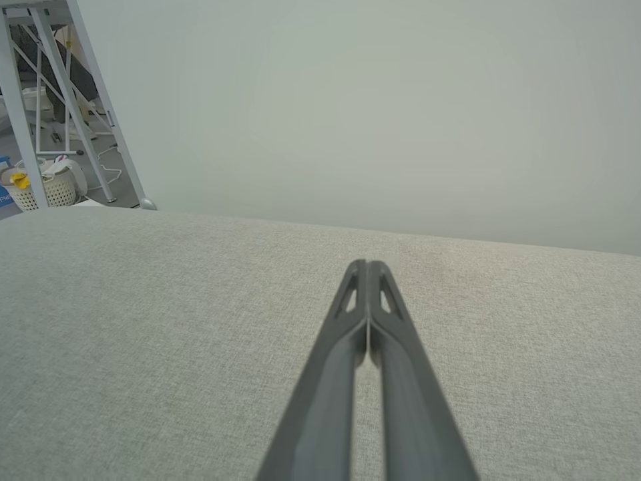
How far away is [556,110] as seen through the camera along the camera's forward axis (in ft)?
1.360

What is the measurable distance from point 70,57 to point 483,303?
95.76 inches

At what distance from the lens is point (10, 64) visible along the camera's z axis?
35.93 inches

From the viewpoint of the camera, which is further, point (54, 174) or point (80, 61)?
point (80, 61)

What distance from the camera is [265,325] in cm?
28.2

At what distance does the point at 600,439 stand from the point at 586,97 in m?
0.421

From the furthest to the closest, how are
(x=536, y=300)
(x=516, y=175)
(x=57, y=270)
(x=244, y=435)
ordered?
(x=516, y=175) > (x=57, y=270) > (x=536, y=300) > (x=244, y=435)

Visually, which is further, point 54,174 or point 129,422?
point 54,174

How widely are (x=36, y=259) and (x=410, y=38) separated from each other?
0.544m

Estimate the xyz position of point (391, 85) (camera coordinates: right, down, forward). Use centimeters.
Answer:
(10.7, -23.4, 48.1)

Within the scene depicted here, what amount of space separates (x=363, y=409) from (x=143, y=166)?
0.746m

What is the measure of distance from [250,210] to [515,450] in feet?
2.052

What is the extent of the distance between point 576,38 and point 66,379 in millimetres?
630

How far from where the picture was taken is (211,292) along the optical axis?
1.061 feet

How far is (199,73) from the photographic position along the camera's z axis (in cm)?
59.2

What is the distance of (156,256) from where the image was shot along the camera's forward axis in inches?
15.09

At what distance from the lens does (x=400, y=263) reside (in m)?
0.347

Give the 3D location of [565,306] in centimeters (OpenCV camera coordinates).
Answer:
(22.7, 6.2, 28.0)

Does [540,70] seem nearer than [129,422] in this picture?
No

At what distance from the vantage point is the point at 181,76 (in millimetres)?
609

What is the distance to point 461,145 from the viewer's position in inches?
19.18

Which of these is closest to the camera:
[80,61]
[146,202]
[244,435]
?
[244,435]

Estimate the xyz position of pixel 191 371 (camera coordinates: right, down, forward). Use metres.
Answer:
(-0.094, 0.096, 0.250)
